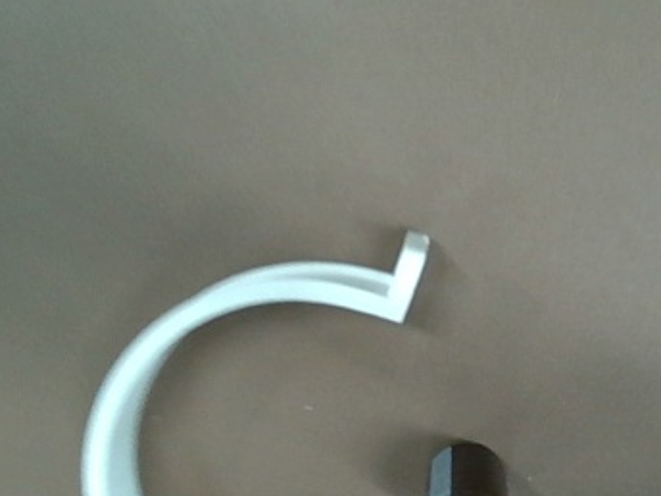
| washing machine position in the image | can't see any washing machine |
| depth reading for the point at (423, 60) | 25.1 centimetres |
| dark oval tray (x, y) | not in frame |
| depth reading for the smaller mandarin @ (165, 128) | smaller mandarin not found |
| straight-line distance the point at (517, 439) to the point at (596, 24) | 14.5 centimetres |
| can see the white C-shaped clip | yes |
